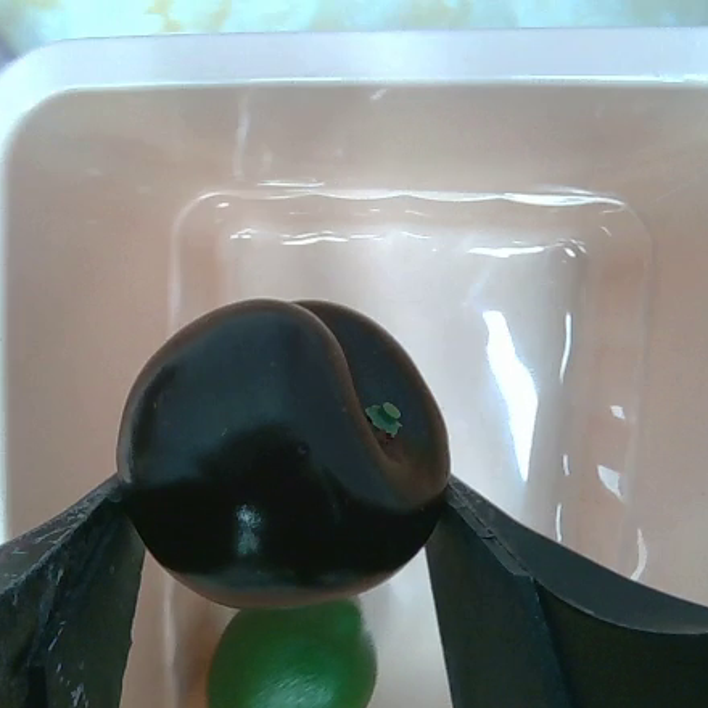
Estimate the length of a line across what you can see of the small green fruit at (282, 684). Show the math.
Actual size ≈ 7.0 cm
Endpoints: (208, 693), (376, 674)
Size in pixels = √((376 − 208)² + (693 − 674)²) = 169 px
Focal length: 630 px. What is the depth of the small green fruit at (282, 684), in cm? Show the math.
Depth = focal length × actual size ÷ size in pixels = 630 × 7.0 ÷ 169 = 26.1 cm
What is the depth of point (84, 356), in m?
0.205
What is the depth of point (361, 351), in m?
0.124
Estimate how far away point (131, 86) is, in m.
0.149
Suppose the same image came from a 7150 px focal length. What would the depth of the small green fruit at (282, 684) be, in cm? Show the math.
Depth = focal length × actual size ÷ size in pixels = 7150 × 7.0 ÷ 169 = 296.2 cm
